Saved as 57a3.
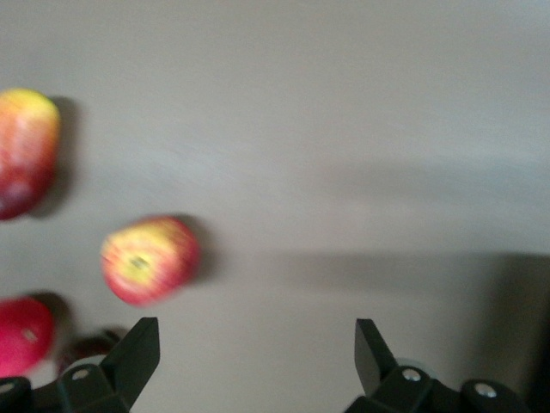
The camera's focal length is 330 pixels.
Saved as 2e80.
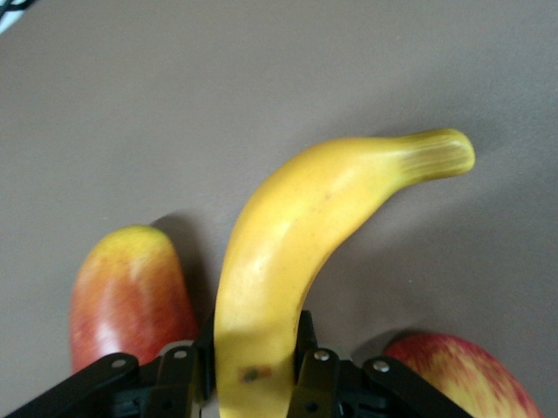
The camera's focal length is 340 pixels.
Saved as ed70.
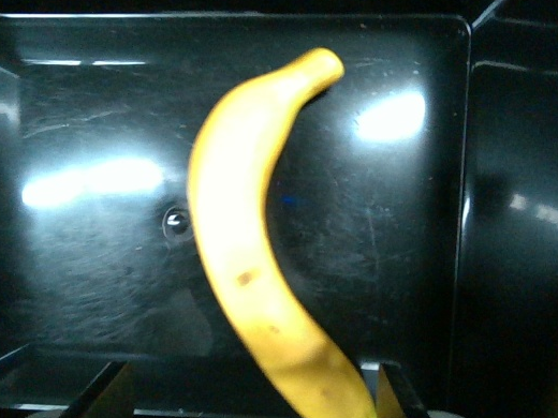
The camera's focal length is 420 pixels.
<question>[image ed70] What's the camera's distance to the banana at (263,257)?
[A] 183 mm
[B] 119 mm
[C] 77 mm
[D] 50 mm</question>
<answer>[A] 183 mm</answer>
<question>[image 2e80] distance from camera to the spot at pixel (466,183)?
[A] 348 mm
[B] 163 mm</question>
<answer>[B] 163 mm</answer>
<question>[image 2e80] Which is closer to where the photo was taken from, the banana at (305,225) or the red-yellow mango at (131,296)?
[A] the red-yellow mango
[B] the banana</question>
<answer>[B] the banana</answer>
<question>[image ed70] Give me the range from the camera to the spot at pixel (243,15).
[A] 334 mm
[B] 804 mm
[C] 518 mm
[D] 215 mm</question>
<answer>[D] 215 mm</answer>
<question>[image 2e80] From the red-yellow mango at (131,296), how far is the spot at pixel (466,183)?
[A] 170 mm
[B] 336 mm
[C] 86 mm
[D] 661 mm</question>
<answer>[A] 170 mm</answer>
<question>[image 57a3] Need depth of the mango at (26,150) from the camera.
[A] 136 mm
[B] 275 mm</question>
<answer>[B] 275 mm</answer>
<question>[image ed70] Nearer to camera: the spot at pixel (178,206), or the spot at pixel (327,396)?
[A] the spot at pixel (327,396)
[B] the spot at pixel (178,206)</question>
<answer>[A] the spot at pixel (327,396)</answer>
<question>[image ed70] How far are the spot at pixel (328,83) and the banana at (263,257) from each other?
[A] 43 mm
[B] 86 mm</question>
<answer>[B] 86 mm</answer>
